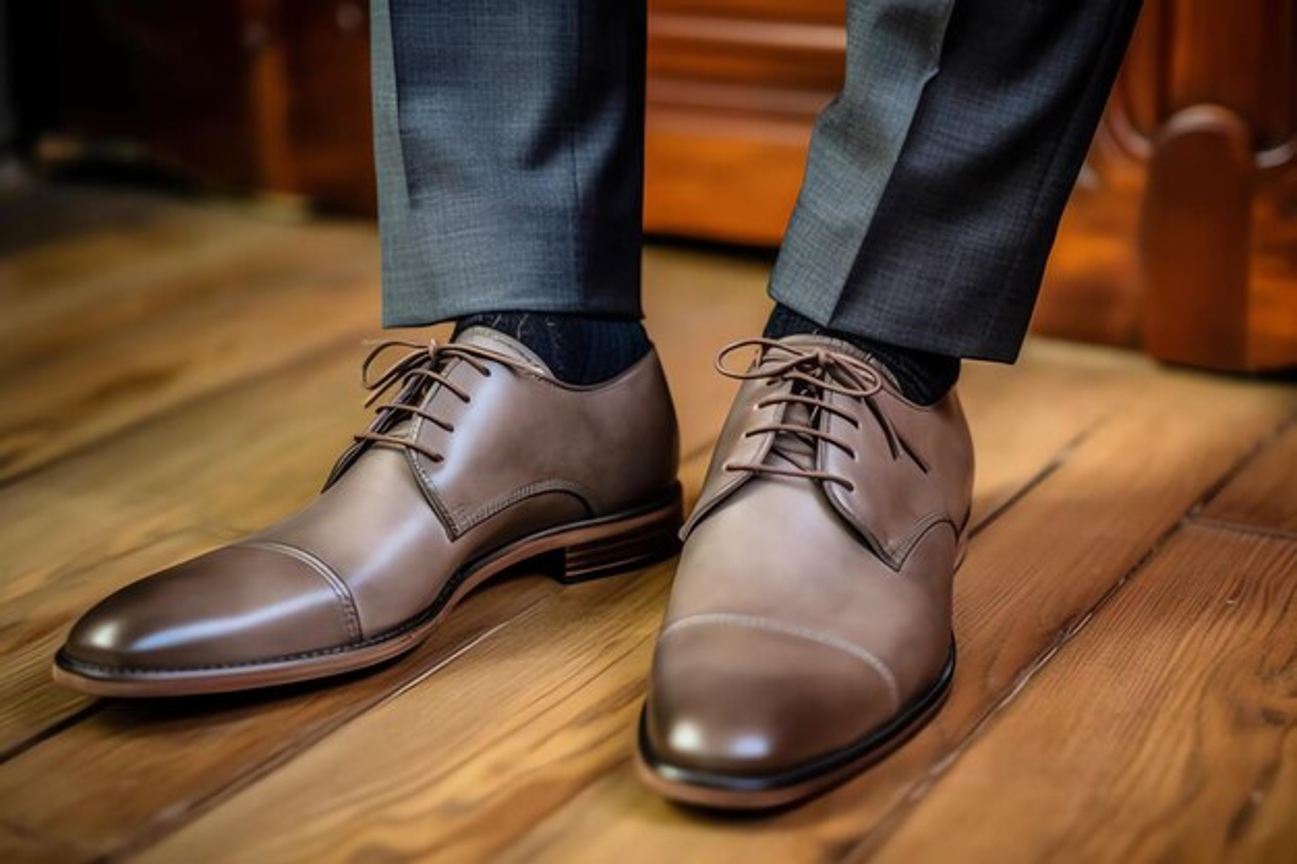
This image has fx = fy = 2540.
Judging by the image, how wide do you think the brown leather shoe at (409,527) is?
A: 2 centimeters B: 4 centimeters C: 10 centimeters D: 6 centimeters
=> C
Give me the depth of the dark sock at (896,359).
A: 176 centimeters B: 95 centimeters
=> B
